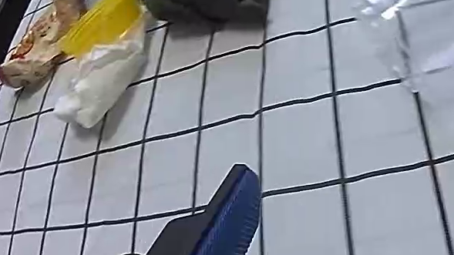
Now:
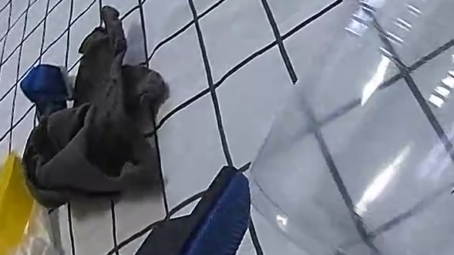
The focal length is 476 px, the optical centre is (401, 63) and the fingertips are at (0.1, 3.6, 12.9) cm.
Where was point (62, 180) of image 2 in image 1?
out of view
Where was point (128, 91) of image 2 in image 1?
out of view
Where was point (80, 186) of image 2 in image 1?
[199, 7]
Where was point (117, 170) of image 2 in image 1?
out of view
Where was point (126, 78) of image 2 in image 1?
out of view
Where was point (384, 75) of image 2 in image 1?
out of view
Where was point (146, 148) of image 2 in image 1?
out of view
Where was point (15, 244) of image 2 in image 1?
[113, 38]
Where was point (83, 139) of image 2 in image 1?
out of view
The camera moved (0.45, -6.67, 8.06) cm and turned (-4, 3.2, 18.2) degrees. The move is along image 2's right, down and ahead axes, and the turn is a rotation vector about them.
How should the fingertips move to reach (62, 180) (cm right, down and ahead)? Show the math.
Same point in image 1: out of view, so can't triangulate
Depth ≈ 17.2 cm
Right of the camera ≈ -15.5 cm
Down from the camera ≈ 5.3 cm
From the fingertips = (right, down, depth) - fingertips = (-15.5, 5.3, 17.2) - (0.1, 3.6, 12.9) = (-15.6, 1.7, 4.3) cm
If I closed now, would that point be between the fingertips? no
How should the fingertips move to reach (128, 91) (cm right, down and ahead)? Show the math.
Same point in image 1: out of view, so can't triangulate
Depth ≈ 20.0 cm
Right of the camera ≈ -13.0 cm
Down from the camera ≈ 1.3 cm
From the fingertips = (right, down, depth) - fingertips = (-13.0, 1.3, 20.0) - (0.1, 3.6, 12.9) = (-13.1, -2.3, 7.1) cm
If I closed now, would that point be between the fingertips? no
